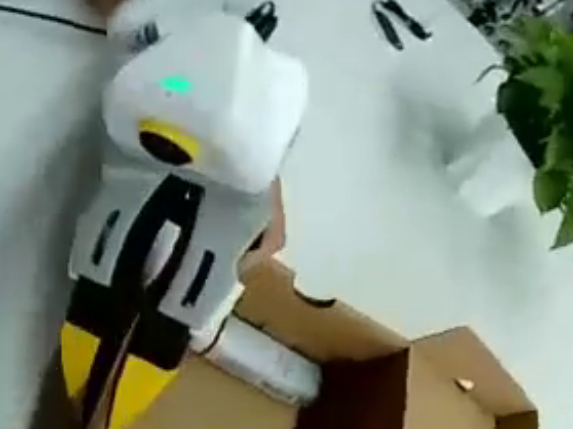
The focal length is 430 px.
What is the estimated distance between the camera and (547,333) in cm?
59.0

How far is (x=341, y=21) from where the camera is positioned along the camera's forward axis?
69.1 cm

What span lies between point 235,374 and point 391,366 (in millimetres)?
101

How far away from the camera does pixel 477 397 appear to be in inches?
11.49

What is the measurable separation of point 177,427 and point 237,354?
0.061 metres

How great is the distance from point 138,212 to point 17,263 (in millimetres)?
118

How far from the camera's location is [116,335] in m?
0.175

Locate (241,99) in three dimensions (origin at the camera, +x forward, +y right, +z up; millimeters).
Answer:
(137, -15, 37)

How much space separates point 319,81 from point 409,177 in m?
0.174

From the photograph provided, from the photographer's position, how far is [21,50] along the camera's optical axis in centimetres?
30.6

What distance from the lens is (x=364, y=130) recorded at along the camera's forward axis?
1.780ft

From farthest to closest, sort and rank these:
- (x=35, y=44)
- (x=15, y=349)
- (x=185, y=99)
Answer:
(x=35, y=44) → (x=15, y=349) → (x=185, y=99)

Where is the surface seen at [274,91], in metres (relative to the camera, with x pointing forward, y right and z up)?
(0.153, -0.005, 0.045)

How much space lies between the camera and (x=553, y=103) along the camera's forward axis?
0.452 metres

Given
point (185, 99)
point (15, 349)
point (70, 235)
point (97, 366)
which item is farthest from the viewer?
point (70, 235)

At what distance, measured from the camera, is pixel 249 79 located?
14.1 centimetres

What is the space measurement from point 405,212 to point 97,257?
0.393 metres

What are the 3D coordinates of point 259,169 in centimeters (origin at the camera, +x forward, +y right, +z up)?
(15.7, -1.0, 1.6)

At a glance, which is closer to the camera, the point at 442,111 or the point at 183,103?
the point at 183,103

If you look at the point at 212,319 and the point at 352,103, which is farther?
the point at 352,103

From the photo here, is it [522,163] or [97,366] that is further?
[522,163]

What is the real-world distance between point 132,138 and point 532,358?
598 millimetres

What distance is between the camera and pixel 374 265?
1.390 feet
